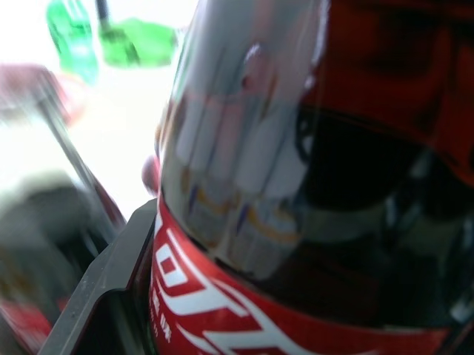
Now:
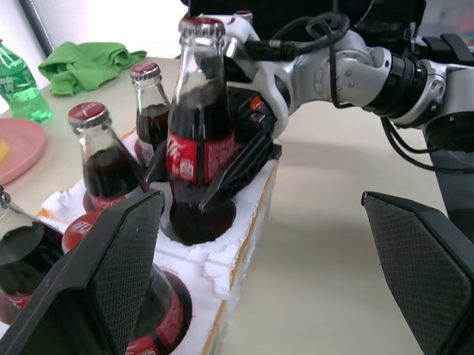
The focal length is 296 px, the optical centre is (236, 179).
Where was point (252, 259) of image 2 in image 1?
hidden
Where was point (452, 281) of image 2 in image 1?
on the gripper
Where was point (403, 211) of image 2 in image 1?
on the gripper
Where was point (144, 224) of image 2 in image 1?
on the gripper
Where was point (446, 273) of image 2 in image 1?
on the gripper
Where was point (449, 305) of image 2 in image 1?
on the gripper
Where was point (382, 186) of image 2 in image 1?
out of view
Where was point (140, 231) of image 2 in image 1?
on the gripper
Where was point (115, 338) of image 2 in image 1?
on the gripper
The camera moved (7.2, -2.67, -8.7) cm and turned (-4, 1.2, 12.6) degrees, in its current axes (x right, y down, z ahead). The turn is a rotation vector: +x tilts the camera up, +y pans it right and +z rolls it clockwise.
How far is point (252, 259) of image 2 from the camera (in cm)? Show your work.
Match in image 1: hidden, so can't triangulate
Depth ≈ 32.8 cm
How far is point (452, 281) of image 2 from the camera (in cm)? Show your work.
Match in image 1: it moves with the camera, so can't triangulate
Depth ≈ 6.1 cm
